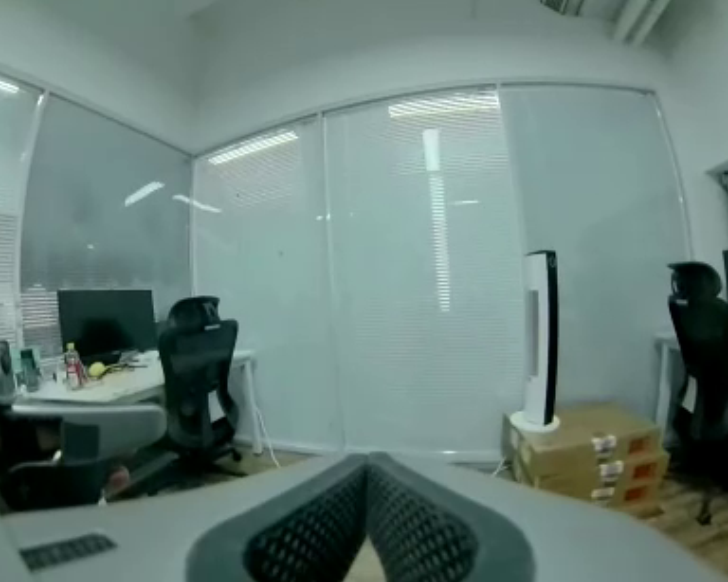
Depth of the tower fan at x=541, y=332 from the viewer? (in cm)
Maybe 119.4 cm.

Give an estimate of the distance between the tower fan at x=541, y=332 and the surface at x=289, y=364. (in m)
About 1.527 m.

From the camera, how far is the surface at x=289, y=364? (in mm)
Roughly 1862 mm from the viewpoint.

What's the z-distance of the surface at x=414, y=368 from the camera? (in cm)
It's roughly 165.8 cm from the lens.

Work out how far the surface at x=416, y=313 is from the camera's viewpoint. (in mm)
I'd estimate 1666 mm.

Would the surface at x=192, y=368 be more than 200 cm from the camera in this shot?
No

